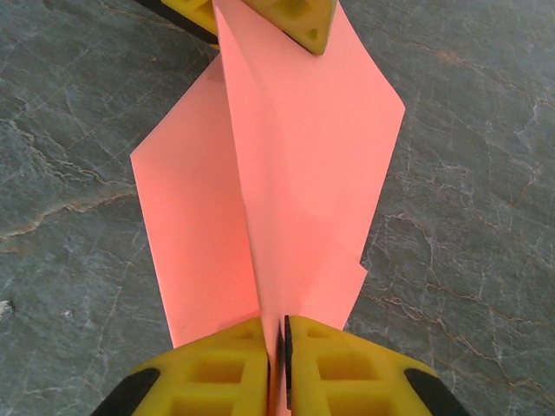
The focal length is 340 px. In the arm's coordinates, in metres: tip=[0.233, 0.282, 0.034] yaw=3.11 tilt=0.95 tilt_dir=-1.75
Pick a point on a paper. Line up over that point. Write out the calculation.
Paper: at (295, 173)
Going straight down, the gripper lands at: (269, 340)
Offset right in the image ≈ 0.009 m
Offset up in the image ≈ 0.064 m
Image right, in the arm's axes = (cos(yaw), sin(yaw)) = (cos(3.11), sin(3.11)) = (-1.000, 0.032)
Image up, in the arm's axes = (-sin(yaw), cos(yaw)) = (-0.032, -1.000)
Move = offset right × image right + offset up × image up = 0.009 × (-1.000, 0.032) + 0.064 × (-0.032, -1.000) = (-0.011, -0.064) m
Goal = tip + move = (0.233, 0.282) + (-0.011, -0.064) = (0.222, 0.218) m
Length of the move = √((-0.011)² + (-0.064)²) = 0.065 m
Lined up to begin with (within 0.02 m)? 0.065 ≥ 0.02, so no
